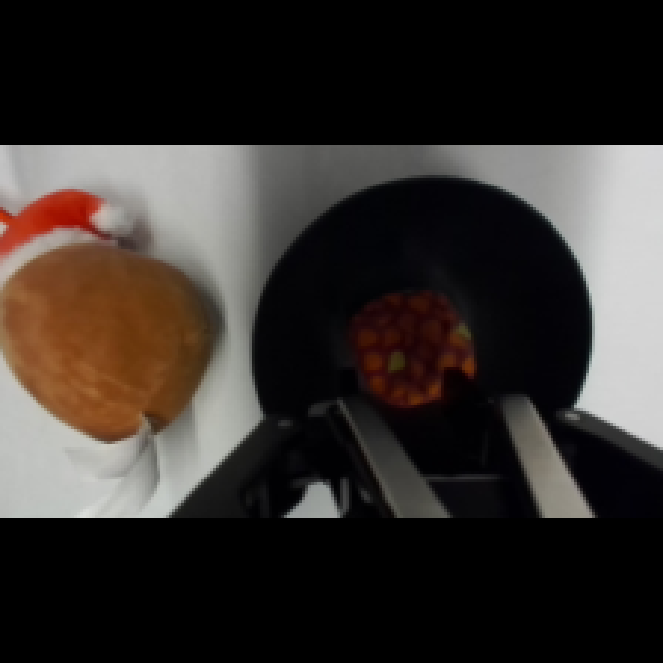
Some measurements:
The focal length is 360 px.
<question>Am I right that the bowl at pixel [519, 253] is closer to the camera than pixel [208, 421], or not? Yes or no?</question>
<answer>Yes.</answer>
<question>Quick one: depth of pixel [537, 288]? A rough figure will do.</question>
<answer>20 cm.</answer>
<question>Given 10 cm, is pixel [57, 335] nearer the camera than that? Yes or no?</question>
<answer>No.</answer>
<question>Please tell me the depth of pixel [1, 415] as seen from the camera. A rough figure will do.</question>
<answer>23 cm.</answer>
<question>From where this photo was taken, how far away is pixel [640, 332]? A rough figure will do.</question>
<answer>25 cm.</answer>
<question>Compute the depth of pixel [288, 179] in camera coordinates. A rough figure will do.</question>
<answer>21 cm.</answer>
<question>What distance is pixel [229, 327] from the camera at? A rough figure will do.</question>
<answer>23 cm.</answer>
